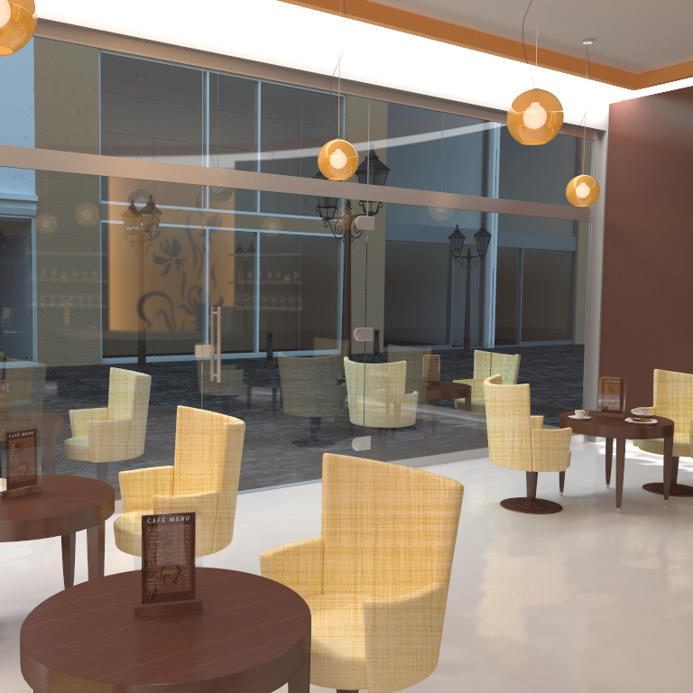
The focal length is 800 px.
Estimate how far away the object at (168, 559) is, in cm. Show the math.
Opposite edges: (162, 514), (169, 615)
True span ≈ 31.2 cm
Span in the image = √((169 - 162)² + (615 - 514)²) = 101 px
Distance from the camera = focal length × true span / span in the image = 800 × 31.2 / 101 = 247.1 cm
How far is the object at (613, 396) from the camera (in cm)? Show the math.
Opposite edges: (611, 376), (611, 416)
True span ≈ 32.6 cm
Span in the image = 416 - 376 = 40 px
Distance from the camera = focal length × true span / span in the image = 800 × 32.6 / 40 = 652.0 cm
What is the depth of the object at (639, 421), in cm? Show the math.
Opposite edges: (624, 419), (657, 421)
True span ≈ 25.9 cm
Span in the image = √((657 - 624)² + (421 - 419)²) = 33 px
Distance from the camera = focal length × true span / span in the image = 800 × 25.9 / 33 = 627.9 cm
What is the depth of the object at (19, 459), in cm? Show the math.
Opposite edges: (18, 430), (22, 495)
True span ≈ 31.5 cm
Span in the image = √((22 - 18)² + (495 - 430)²) = 65 px
Distance from the camera = focal length × true span / span in the image = 800 × 31.5 / 65 = 387.7 cm
